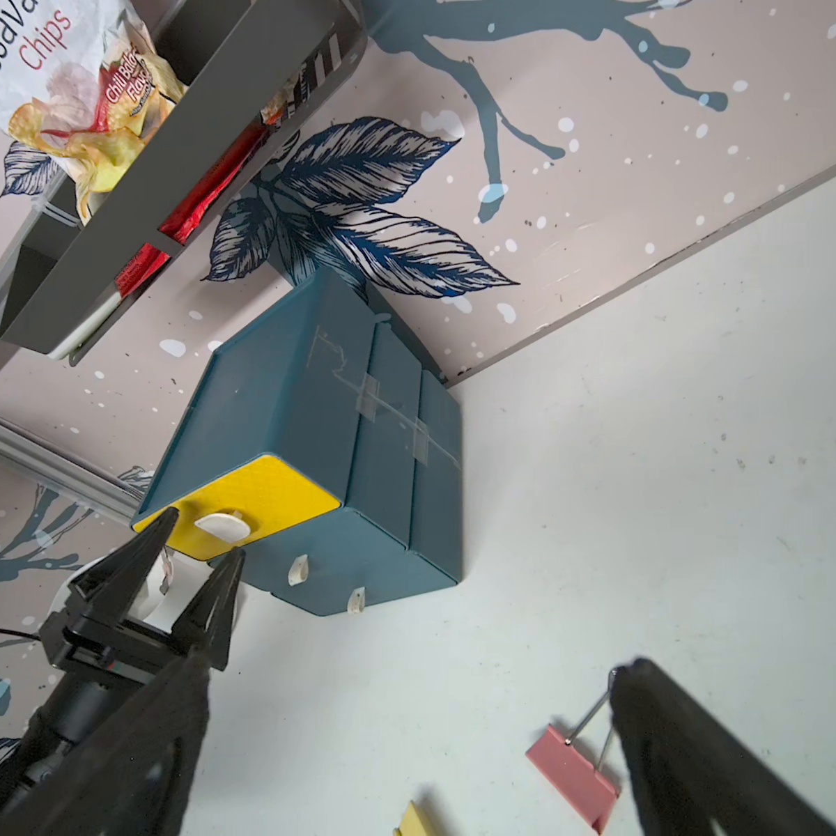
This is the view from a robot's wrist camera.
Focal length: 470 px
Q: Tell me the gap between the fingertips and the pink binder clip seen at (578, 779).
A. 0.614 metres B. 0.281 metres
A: B
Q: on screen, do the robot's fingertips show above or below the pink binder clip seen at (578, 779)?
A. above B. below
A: A
